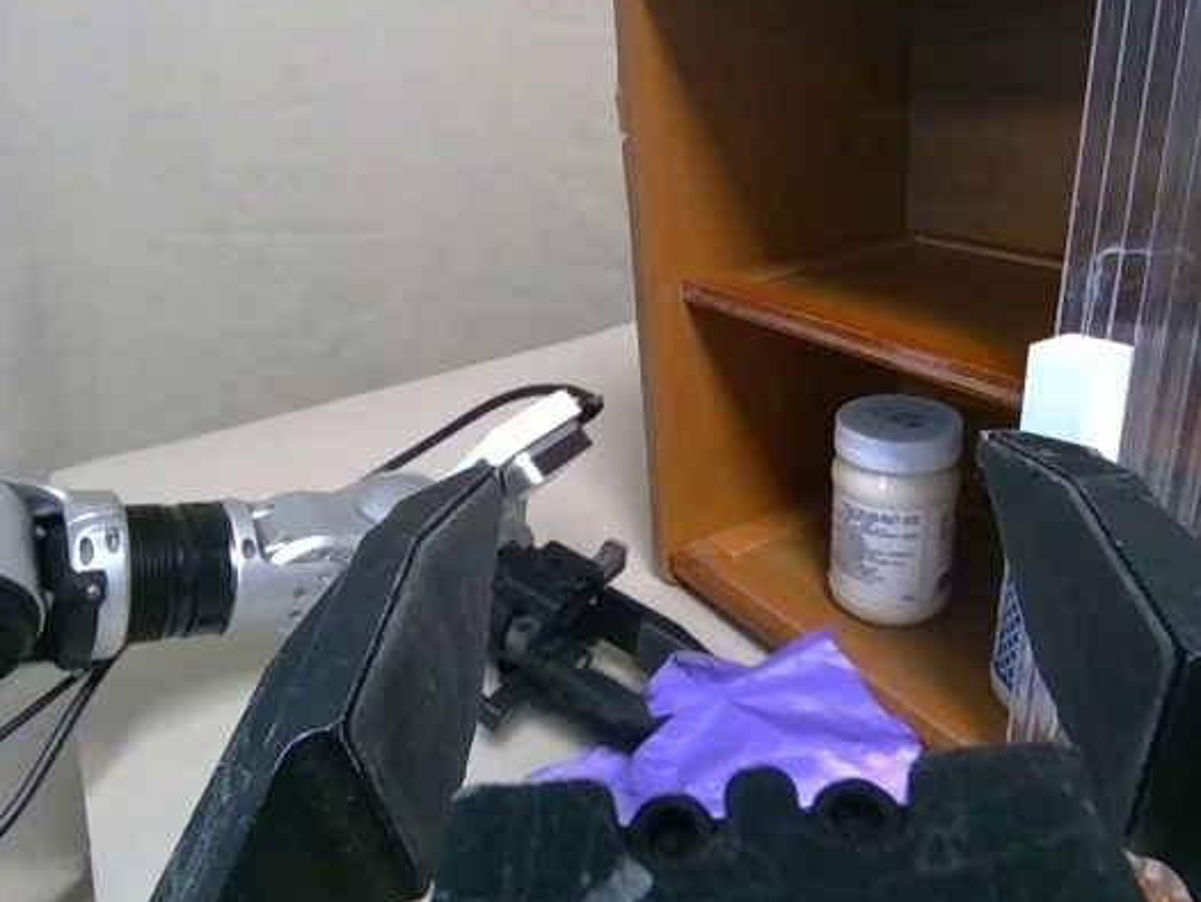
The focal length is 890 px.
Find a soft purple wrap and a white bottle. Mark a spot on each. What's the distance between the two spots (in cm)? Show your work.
Soft purple wrap: pixel (801, 715), depth ~ 28.8 cm
White bottle: pixel (897, 445), depth ~ 39.4 cm
Gap across the image ~ 10.5 cm
Depth gap = 39.4 - 28.8 = 10.6 cm
Distance = sqrt(gap across the image**2 + depth gap**2) = sqrt(10.5**2 + 10.6**2) = 14.9 cm
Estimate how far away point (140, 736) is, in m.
0.34
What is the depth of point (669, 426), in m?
0.46
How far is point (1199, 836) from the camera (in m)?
0.07
